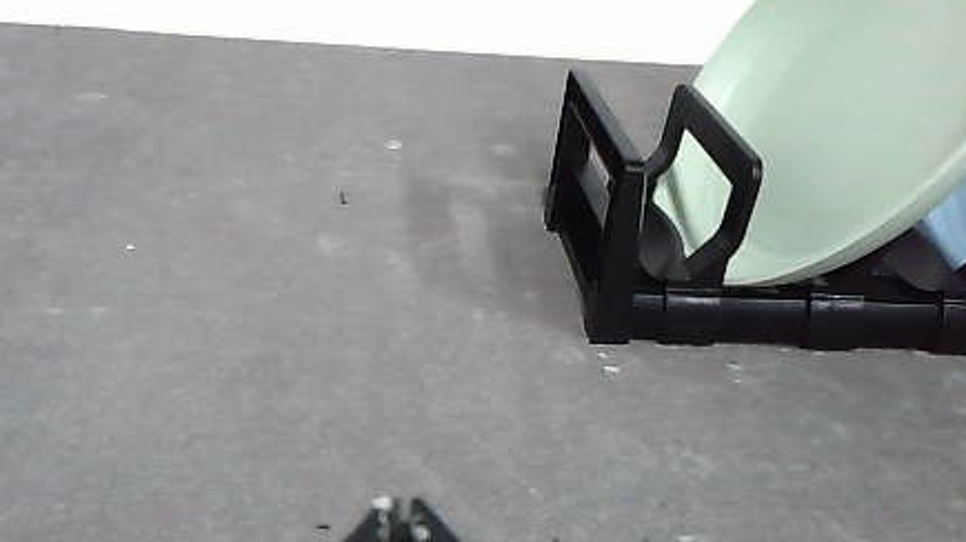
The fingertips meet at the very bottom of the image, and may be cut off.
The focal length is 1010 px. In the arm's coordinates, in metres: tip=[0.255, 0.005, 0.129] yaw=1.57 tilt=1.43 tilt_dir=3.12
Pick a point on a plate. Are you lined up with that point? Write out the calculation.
Plate: at (884, 63)
Spot straight below the gripper: below the picture
Gap right in the picture ≈ 0.210 m
Gap up in the picture ≈ 0.331 m
Picture right, in the arm's axes = (cos(yaw), sin(yaw)) = (cos(1.57), sin(1.57)) = (0.001, 1.000)
Picture up, in the arm's axes = (-sin(yaw), cos(yaw)) = (-1.000, 0.001)
Move = gap right * picture right + gap up * picture up = 0.210 * (0.001, 1.000) + 0.331 * (-1.000, 0.001) = (-0.331, 0.210) m
Goal = tip + move = (0.255, 0.005) + (-0.331, 0.210) = (-0.076, 0.215) m
Distance to move = sqrt((-0.331)^2 + 0.210^2) = 0.392 m
Lined up (within 0.02 m)? 0.392 >= 0.02, so no
